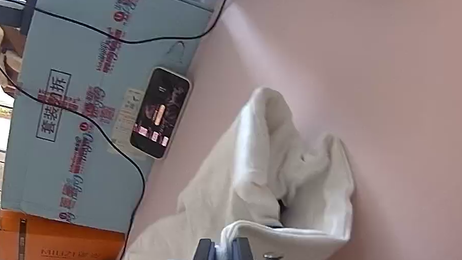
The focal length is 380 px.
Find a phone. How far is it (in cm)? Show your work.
Position in the image: (166, 94)
Edges: (140, 105), (178, 120)
Apparent size = √((178 - 140)² + (120 - 105)²) = 41 px
True size ≈ 7.1 cm
Distance from the camera = focal length · true size / apparent size = 380 · 7.1 / 41 = 65.8 cm
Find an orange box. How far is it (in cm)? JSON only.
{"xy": [30, 243], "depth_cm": 72.8}
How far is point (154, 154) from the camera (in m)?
0.65
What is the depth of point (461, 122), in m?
0.18
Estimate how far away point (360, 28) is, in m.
0.27
